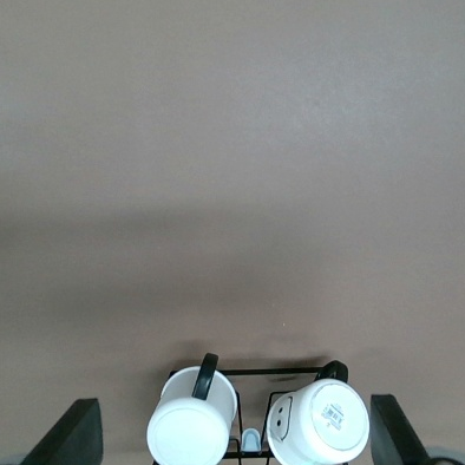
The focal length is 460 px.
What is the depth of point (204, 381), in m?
0.505
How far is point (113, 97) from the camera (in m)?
0.554
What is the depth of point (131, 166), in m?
0.571
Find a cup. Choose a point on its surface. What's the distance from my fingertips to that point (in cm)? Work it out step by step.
Where the fingertips would meet: at (237, 404), depth ≈ 16.4 cm
Cup: at (195, 413), depth ≈ 47.7 cm
Forward = object depth − fingertip depth = 47.7 − 16.4 = 31.3 cm
Right of the fingertips ≈ -6.5 cm
Down from the fingertips ≈ 12.4 cm
Distance = √(forward² + right² + down²) = √(31.3² + (-6.5)² + 12.4²) = 34.3 cm
